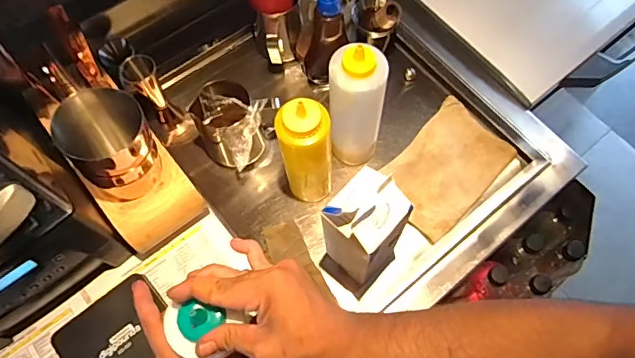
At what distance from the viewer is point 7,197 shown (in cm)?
42.7

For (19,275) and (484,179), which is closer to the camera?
(19,275)

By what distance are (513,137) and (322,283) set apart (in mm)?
366

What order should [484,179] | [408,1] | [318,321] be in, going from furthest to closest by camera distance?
[408,1] → [484,179] → [318,321]

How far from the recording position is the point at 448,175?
68.1 cm

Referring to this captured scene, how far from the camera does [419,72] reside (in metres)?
0.770

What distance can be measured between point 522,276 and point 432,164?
0.239 metres

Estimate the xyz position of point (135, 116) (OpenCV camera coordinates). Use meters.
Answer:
(-0.198, -0.068, 0.529)

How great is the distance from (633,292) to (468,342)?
1.259m

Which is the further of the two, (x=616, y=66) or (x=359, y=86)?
(x=616, y=66)

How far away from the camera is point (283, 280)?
1.246 feet

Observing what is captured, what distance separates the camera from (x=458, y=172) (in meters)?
0.684

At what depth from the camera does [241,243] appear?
0.455 m

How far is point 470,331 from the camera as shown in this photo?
1.175 ft

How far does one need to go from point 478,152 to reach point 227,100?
0.379 metres

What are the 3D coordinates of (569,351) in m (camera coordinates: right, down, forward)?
(0.186, 0.127, 0.324)

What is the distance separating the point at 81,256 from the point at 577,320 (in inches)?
20.56

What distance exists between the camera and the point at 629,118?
154.8 cm

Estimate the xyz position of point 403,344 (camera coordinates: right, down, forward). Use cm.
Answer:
(7.0, 13.4, 36.7)

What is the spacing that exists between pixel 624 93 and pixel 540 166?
3.928 ft

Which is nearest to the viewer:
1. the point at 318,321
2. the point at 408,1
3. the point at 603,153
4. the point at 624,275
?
the point at 318,321

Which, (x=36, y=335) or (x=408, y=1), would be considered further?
(x=408, y=1)

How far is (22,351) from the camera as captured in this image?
0.597m
